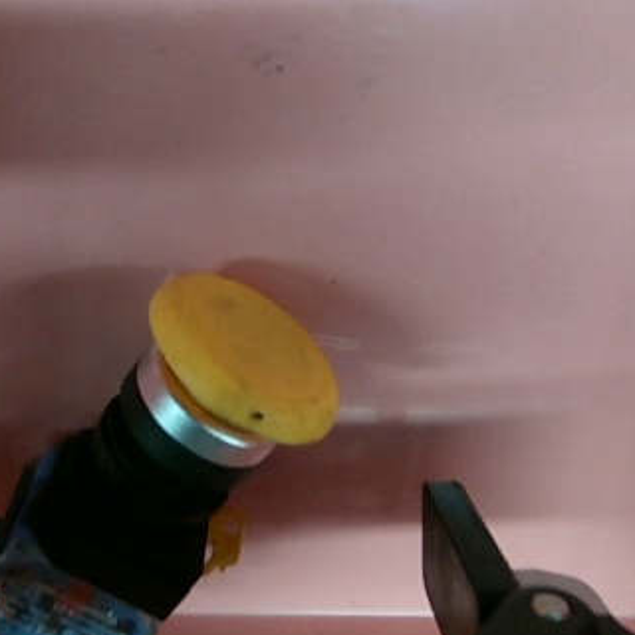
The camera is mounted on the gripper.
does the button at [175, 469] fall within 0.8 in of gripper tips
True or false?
false
